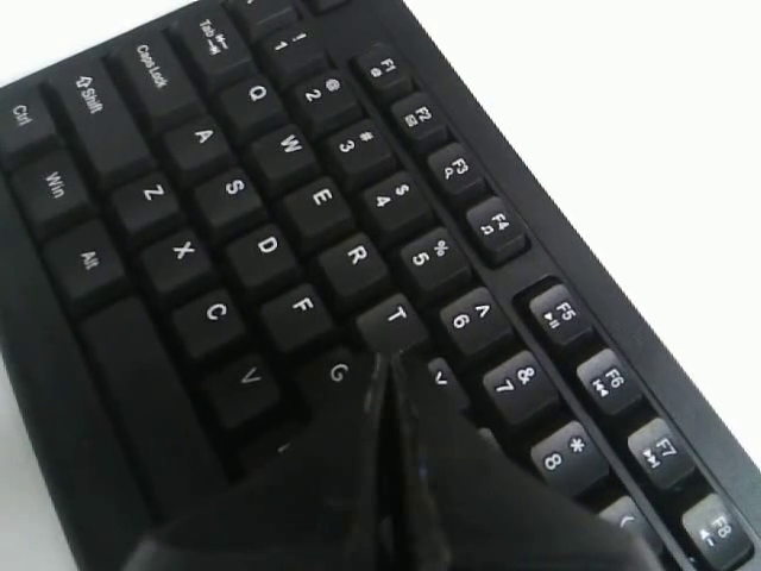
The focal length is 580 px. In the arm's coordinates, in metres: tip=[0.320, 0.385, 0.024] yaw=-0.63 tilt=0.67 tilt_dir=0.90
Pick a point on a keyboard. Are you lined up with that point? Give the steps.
Keyboard: at (257, 190)
Going straight down, the gripper lands at: (382, 429)
Offset right in the picture ~ -0.034 m
Offset up in the picture ~ 0.060 m
Picture right, in the arm's axes = (cos(yaw), sin(yaw)) = (cos(-0.63), sin(-0.63)) = (0.808, -0.589)
Picture up, in the arm's axes = (-sin(yaw), cos(yaw)) = (0.589, 0.808)
Move = offset right * picture right + offset up * picture up = -0.034 * (0.808, -0.589) + 0.060 * (0.589, 0.808) = (0.008, 0.069) m
Goal = tip + move = (0.320, 0.385) + (0.008, 0.069) = (0.328, 0.454) m
Length of the move = sqrt(0.008**2 + 0.069**2) = 0.069 m
Lined up (within 0.02 m)? 0.069 >= 0.02, so no
